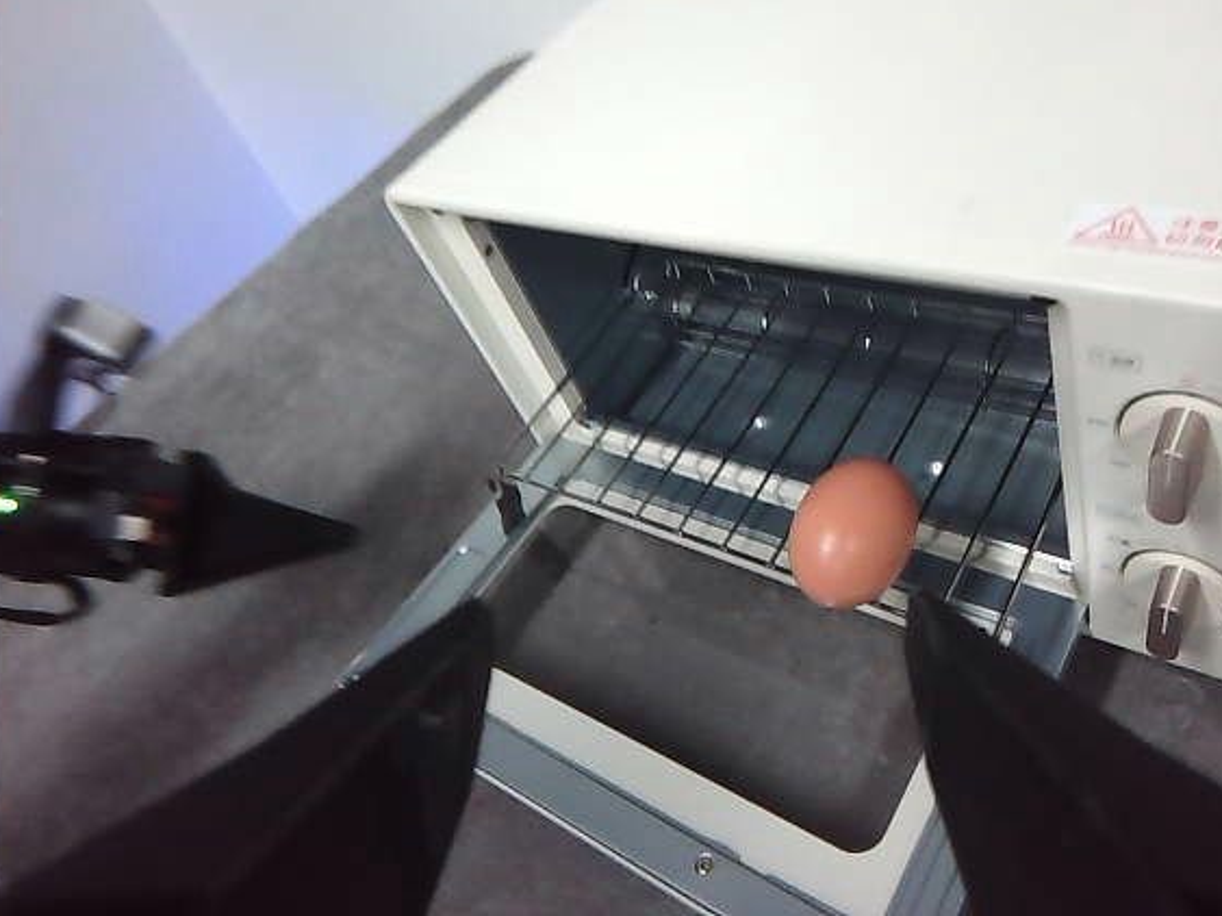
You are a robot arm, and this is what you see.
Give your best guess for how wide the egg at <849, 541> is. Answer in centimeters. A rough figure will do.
Roughly 5 centimeters.

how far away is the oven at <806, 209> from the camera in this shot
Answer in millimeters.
Roughly 326 millimeters.

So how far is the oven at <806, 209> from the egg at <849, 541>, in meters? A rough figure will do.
Roughly 0.13 meters.

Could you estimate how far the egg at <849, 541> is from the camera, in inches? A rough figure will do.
Roughly 14 inches.

